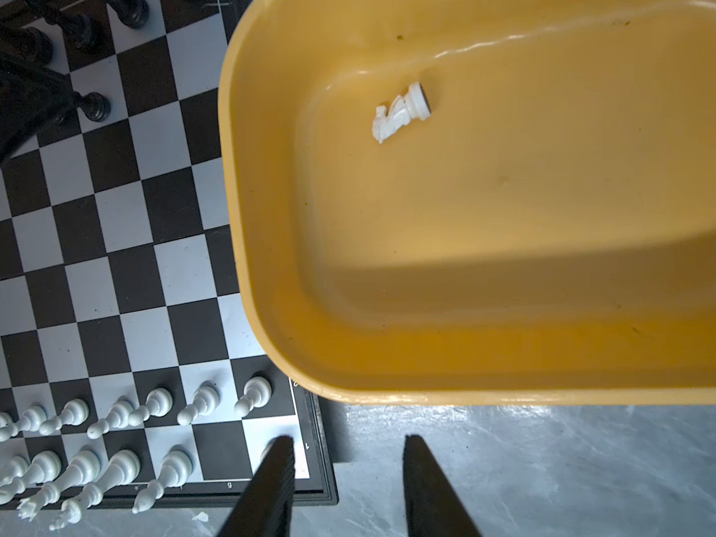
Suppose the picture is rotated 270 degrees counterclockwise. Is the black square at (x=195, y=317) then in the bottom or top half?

top

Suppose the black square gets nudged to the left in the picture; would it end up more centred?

no

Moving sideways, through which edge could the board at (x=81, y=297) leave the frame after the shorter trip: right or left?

left

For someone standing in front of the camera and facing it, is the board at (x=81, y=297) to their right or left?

right

